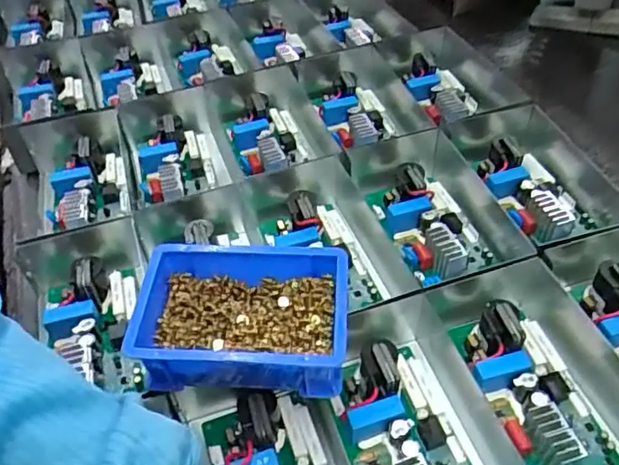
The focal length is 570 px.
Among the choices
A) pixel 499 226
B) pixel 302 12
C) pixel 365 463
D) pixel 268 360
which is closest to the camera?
pixel 268 360

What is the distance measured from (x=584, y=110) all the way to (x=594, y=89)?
0.057m

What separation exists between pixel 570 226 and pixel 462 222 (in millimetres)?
100

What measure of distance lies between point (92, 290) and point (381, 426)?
0.905 ft

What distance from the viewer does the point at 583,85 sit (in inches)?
32.78

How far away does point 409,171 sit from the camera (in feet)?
1.903

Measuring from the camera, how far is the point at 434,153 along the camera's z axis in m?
0.641

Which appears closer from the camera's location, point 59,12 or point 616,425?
point 616,425

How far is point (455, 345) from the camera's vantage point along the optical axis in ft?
1.575

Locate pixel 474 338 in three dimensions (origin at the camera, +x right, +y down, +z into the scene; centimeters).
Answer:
(13.8, 8.9, 47.7)

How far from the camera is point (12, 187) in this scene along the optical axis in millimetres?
707

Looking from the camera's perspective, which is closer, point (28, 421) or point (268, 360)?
point (28, 421)

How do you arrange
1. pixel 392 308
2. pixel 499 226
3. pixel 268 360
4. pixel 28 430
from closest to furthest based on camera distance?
pixel 28 430
pixel 268 360
pixel 392 308
pixel 499 226

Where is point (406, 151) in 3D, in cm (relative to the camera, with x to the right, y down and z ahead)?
(10.7, -9.0, 63.3)

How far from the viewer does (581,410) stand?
0.447m

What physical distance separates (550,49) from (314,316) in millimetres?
832

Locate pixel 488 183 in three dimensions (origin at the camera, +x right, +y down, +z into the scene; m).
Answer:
(0.186, -0.051, 0.592)

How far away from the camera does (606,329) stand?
471 millimetres

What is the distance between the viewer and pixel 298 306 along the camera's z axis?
423 mm

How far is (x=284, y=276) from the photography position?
43.7 cm

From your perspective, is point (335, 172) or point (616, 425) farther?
point (335, 172)

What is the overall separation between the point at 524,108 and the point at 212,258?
418 mm

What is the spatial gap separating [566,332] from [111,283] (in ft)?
1.355
